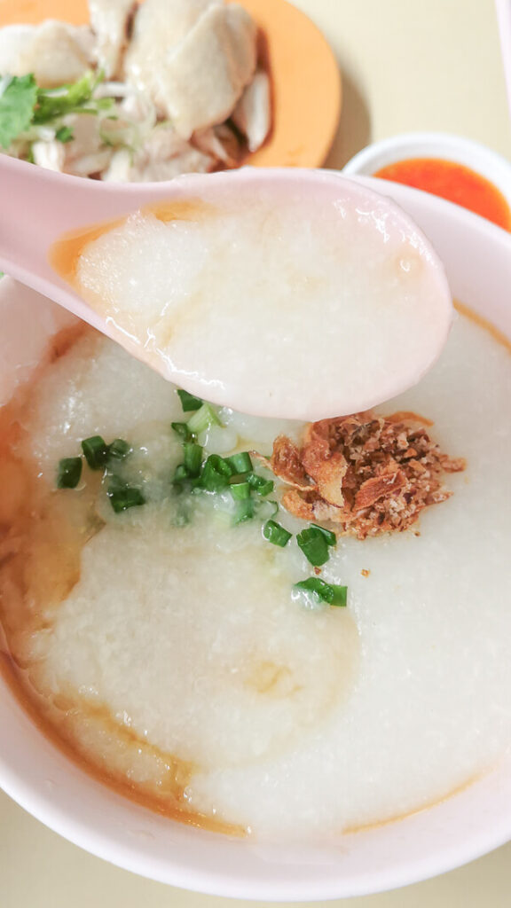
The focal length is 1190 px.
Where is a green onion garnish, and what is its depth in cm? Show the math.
Pixel: (324, 591)
Endpoints: (295, 583), (347, 598)
Span in pixels = sqrt((347 - 295)**2 + (598 - 583)**2) = 54 px
True span ~ 1.1 cm
Depth = focal length * true span / span in pixels = 1190 * 1.1 / 54 = 24.2 cm
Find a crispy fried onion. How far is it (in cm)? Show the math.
Pixel: (363, 472)
Endpoints: (278, 476), (463, 468)
Span in pixels = sqrt((463 - 278)**2 + (476 - 468)**2) = 185 px
True span ~ 3.9 cm
Depth = focal length * true span / span in pixels = 1190 * 3.9 / 185 = 25.1 cm
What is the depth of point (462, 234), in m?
0.255
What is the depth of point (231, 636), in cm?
24.9
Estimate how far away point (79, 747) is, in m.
0.245
